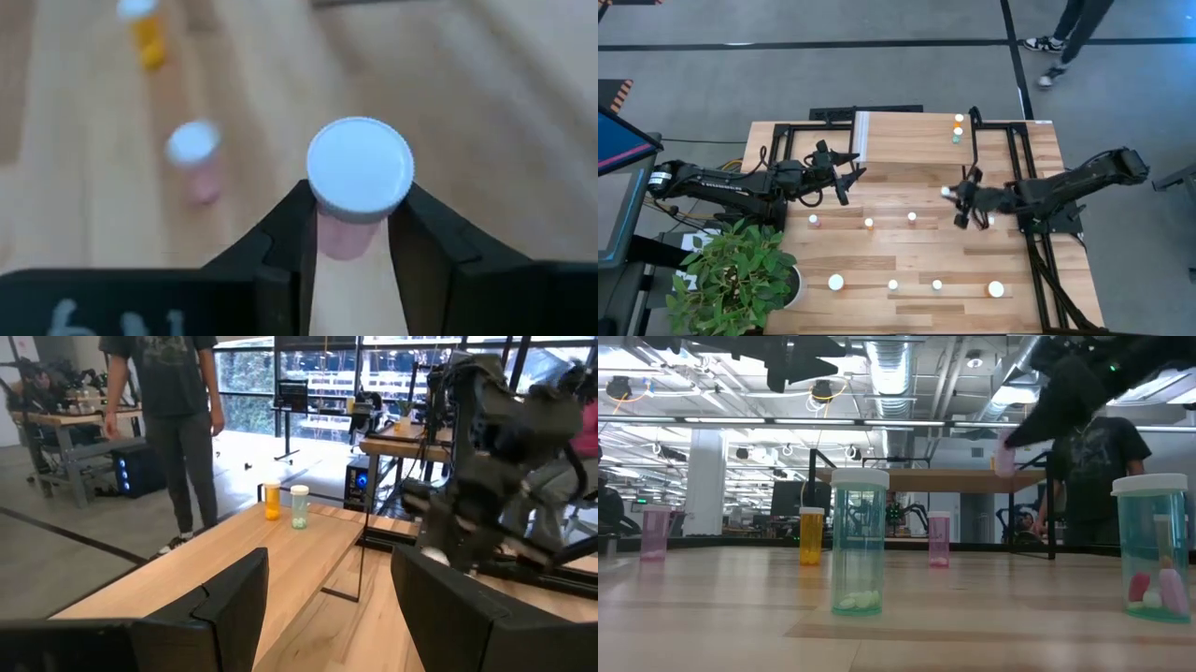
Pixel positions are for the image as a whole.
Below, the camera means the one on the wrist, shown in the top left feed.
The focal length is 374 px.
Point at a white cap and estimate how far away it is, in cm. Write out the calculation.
Location: (359, 163)
Edge pixels: (320, 130), (397, 206)
Size in the image = √((397 - 320)² + (206 - 130)²) = 108 px
Real size ≈ 2.5 cm
Distance from the camera = focal length · real size / size in the image = 374 · 2.5 / 108 = 8.7 cm
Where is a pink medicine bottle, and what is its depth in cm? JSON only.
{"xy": [345, 236], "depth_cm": 9.8}
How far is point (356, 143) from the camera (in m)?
0.089
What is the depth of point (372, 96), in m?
0.344
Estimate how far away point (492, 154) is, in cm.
32.2
